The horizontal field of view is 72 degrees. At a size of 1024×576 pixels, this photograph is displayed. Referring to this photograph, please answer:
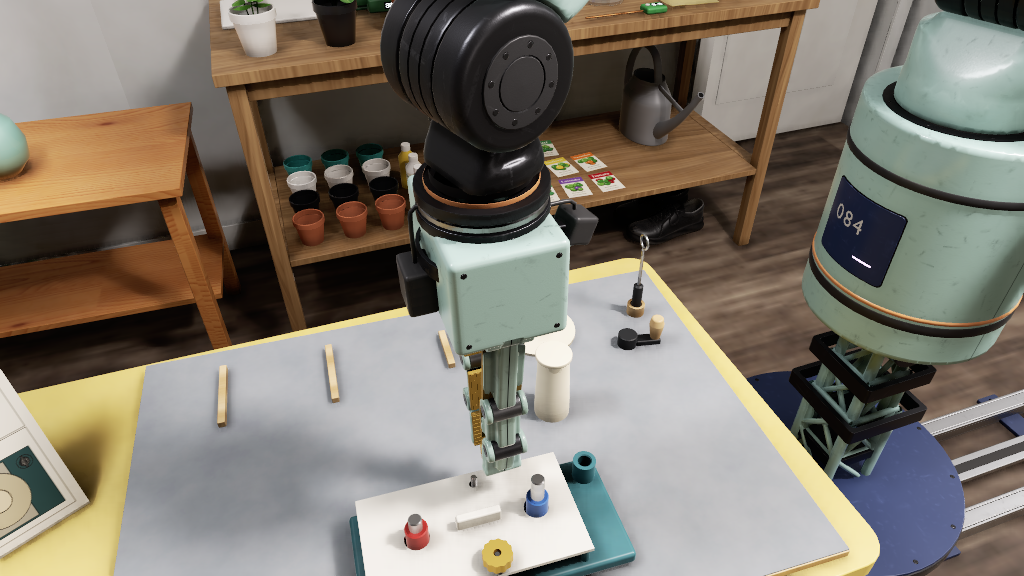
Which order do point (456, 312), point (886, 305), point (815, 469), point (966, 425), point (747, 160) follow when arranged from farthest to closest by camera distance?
point (747, 160)
point (966, 425)
point (886, 305)
point (815, 469)
point (456, 312)

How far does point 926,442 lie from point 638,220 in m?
1.263

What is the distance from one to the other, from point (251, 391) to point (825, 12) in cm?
273.7

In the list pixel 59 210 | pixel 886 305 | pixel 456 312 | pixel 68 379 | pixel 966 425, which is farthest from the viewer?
pixel 68 379

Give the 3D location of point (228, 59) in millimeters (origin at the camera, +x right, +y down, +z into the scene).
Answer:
(-633, -510, 1564)

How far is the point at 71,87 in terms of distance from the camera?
1.954 meters

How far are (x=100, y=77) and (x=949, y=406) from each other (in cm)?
247.0

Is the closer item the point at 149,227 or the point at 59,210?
the point at 59,210

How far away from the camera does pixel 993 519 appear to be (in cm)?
152.7

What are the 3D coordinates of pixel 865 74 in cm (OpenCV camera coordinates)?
(149.2, -90.1, 295.9)

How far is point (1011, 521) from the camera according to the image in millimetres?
1567

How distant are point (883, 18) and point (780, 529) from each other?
2.815 metres

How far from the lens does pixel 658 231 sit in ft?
7.864

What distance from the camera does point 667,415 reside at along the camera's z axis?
75.9 centimetres

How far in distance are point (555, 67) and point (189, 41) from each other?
1.939 meters

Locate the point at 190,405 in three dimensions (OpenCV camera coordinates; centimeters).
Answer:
(-35.6, 13.0, 77.5)

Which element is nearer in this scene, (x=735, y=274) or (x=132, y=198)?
(x=132, y=198)

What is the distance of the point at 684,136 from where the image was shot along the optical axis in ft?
7.840

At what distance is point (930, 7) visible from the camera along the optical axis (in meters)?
2.694

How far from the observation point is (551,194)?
2095mm

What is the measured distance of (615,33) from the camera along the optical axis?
174.7 centimetres

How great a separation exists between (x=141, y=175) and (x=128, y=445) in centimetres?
100.7

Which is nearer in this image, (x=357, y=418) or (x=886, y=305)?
(x=357, y=418)
